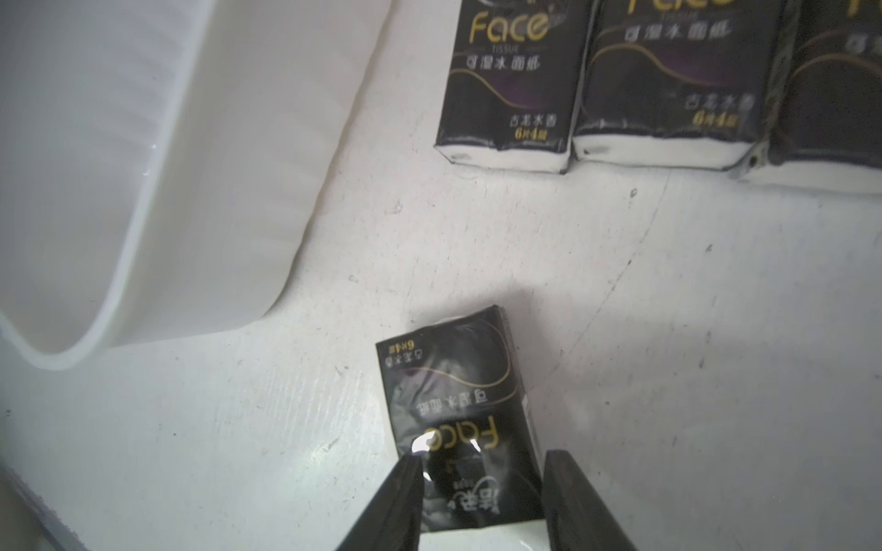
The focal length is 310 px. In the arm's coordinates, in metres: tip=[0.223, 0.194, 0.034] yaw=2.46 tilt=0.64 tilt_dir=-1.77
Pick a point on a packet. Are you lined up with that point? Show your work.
Packet: at (451, 379)
Where the gripper would land if lowered straight down: (462, 462)
Error right in the picture ≈ 0.000 m
Error up in the picture ≈ 0.026 m
Picture right, in the arm's axes = (cos(yaw), sin(yaw)) = (cos(2.46), sin(2.46)) = (-0.777, 0.630)
Picture up, in the arm's axes = (-sin(yaw), cos(yaw)) = (-0.630, -0.777)
Move = error right * picture right + error up * picture up = 0.000 * (-0.777, 0.630) + 0.026 * (-0.630, -0.777) = (-0.016, -0.020) m
Target = tip + move = (0.223, 0.194) + (-0.016, -0.020) = (0.207, 0.174) m
Distance to move = sqrt((-0.016)^2 + (-0.020)^2) = 0.026 m
Lined up (within 0.02 m)? 0.026 >= 0.02, so no
